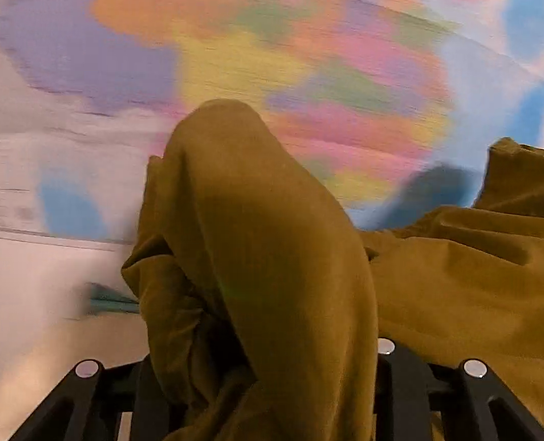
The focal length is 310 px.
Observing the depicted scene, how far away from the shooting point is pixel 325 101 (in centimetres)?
32.6

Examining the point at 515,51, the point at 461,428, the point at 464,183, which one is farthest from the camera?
the point at 464,183

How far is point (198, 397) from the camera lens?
2.63 inches

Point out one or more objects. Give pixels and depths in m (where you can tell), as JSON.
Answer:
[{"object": "mustard-brown garment", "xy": [268, 266]}, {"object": "wall map", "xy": [227, 12], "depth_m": 0.267}]

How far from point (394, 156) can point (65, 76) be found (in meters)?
0.41

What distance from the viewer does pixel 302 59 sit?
0.30 meters

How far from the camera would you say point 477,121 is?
0.35 meters

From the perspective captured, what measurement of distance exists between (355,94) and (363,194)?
0.412 feet

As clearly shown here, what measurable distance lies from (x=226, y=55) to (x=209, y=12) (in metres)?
0.05

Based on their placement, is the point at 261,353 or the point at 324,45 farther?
the point at 324,45

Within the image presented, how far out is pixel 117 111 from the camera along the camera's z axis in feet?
1.01

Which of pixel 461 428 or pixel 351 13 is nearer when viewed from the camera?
pixel 461 428

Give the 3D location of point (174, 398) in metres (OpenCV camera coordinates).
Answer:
(-0.024, 0.045, 0.067)

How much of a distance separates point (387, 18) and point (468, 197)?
0.924 feet

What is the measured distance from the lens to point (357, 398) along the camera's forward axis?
0.06m

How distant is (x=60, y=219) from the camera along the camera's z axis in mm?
370

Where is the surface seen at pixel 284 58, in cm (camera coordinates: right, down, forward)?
(1.2, -16.9, 29.8)

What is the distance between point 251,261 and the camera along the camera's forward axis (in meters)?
0.06
